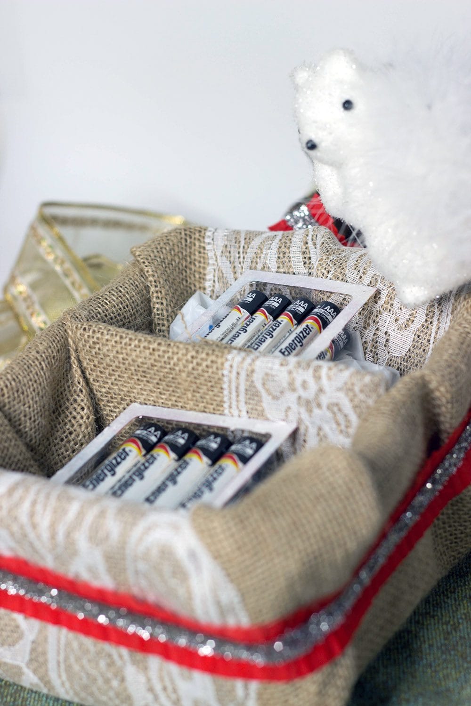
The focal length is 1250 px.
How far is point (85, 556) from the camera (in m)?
0.448
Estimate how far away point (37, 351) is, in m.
0.564
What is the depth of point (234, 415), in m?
0.543
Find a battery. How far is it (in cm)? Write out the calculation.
Position in the image: (154, 465)
Endpoints: (115, 497), (192, 431)
Apparent size = √((192 − 115)² + (497 − 431)²) = 101 px
Actual size ≈ 4.3 cm
Distance from the camera = focal length × actual size / apparent size = 1250 × 4.3 / 101 = 53.2 cm
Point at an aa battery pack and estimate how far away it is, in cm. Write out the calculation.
Position in the image: (206, 446)
Endpoints: (53, 476), (294, 431)
Apparent size = √((294 − 53)² + (476 − 431)²) = 245 px
Actual size ≈ 10.6 cm
Distance from the camera = focal length × actual size / apparent size = 1250 × 10.6 / 245 = 54.1 cm
